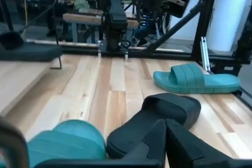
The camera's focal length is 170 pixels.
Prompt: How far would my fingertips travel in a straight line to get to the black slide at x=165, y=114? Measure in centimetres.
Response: 22.5 centimetres

